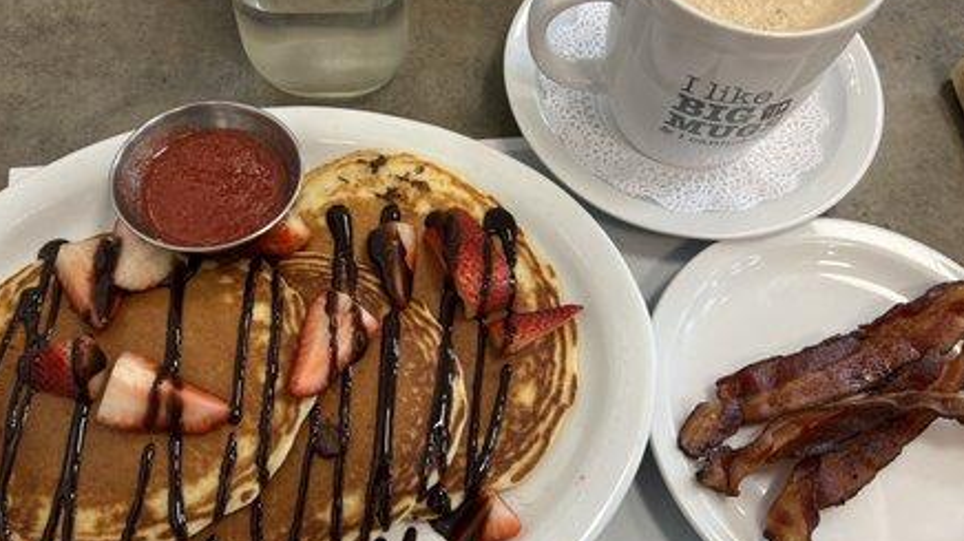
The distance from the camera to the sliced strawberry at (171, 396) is 47 centimeters.
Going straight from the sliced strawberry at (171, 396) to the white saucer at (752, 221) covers 23 centimeters.
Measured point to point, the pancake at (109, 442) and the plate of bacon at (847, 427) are 26 centimeters apart.
